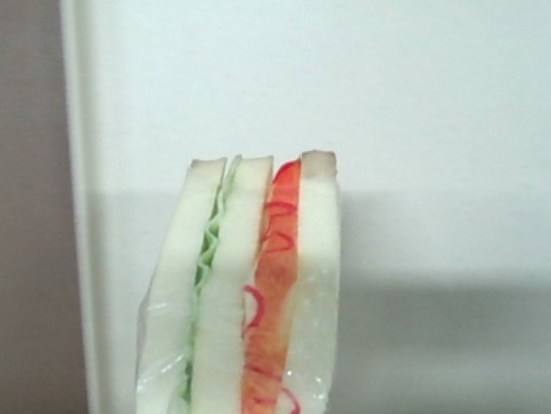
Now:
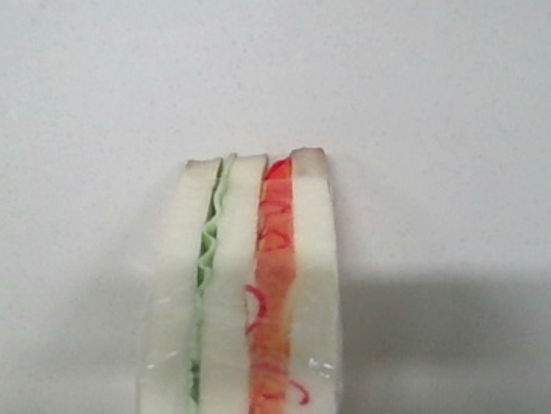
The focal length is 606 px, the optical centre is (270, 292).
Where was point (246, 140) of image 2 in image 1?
[346, 85]
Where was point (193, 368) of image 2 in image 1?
moved
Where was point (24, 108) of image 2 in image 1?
[169, 60]
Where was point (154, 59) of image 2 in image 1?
[274, 20]
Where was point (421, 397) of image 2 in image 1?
[485, 299]
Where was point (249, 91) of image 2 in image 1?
[350, 44]
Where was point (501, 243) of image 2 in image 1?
out of view
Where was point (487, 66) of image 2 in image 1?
[547, 21]
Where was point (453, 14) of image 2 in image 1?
out of view
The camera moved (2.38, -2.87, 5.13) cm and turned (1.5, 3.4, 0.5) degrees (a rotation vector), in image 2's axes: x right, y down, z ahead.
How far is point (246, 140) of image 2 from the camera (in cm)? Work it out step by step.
Same point in image 1: (346, 85)
Lens distortion: small
With the camera's turn undone = (346, 85) rotated by (-1.5, -3.4, -0.5) degrees = (307, 103)
Shift in x = 307 − 246 = 61 px
Pixels from centre = 307 − 270 = 37 px
Depth = (focal length × move right − pixels from centre × move ahead) ÷ shift = (606 × 2.38 − 37 × 5.13) ÷ 61 = (1442.28 − 189.81) ÷ 61 = 1252.47 ÷ 61 = 20.5 cm
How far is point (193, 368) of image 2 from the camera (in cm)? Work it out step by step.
Same point in image 1: it moved, so can't triangulate
Estimated depth ≈ 14.6 cm
